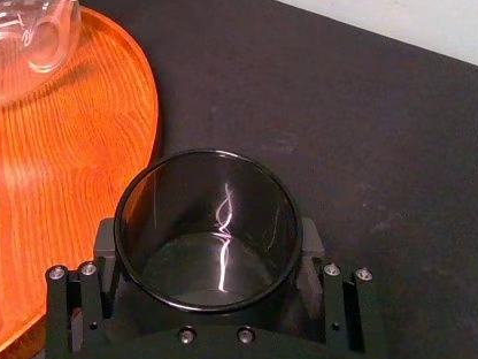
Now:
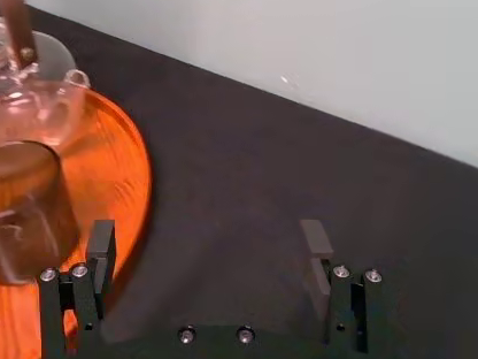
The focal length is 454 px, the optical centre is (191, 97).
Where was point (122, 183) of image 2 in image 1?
[126, 117]
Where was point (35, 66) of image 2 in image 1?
out of view
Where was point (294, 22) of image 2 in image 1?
out of view
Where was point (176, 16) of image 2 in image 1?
out of view
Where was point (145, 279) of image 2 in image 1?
hidden
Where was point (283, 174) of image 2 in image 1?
[317, 105]
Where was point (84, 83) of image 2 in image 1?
out of view
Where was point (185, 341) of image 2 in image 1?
on the gripper
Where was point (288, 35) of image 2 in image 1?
out of view
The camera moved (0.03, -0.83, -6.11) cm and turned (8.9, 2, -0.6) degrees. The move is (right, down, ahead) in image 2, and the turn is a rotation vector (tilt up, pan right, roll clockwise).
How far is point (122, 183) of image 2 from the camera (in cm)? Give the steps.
Same point in image 1: (126, 117)
Lens distortion: small
Without the rotation = (126, 117) rotated by (-8.9, -2, 0.6) degrees = (108, 188)
Shift in x = 108 - 122 = -14 px
Pixels from centre = 108 - 191 = -83 px
Depth = (focal length * move right - pixels from centre * move ahead) / shift = (454 * 0.03 - (-83) * (-6.11)) / (-14) = (13.62 - 507.13) / (-14) = -493.51 / (-14) = 35.3 cm
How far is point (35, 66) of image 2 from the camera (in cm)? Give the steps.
Same point in image 1: out of view, so can't triangulate
Depth ≈ 32.7 cm
